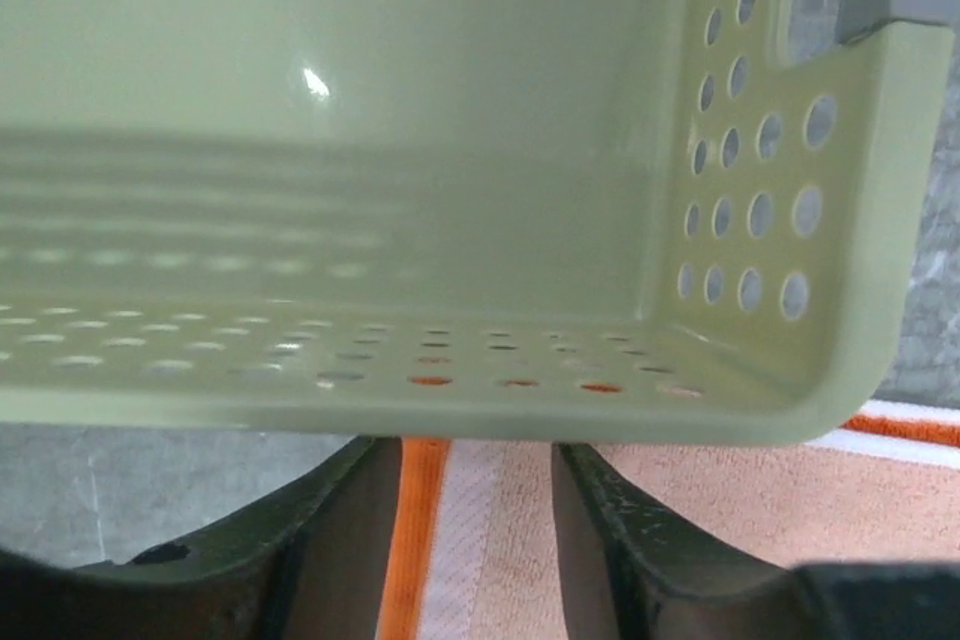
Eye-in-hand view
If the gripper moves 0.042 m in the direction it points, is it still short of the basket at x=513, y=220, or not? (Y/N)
Y.
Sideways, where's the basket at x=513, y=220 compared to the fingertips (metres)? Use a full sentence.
The lateral move that lines the hand up with the basket at x=513, y=220 is 0.009 m right.
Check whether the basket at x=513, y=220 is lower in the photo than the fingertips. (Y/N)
N.
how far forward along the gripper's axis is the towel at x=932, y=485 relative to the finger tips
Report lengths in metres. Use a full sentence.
Moving straight along its axis, the tool tip reaches the level of the towel at x=932, y=485 after 0.014 m.
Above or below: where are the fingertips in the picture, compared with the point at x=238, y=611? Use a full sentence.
In the picture, the fingertips are above the point at x=238, y=611.
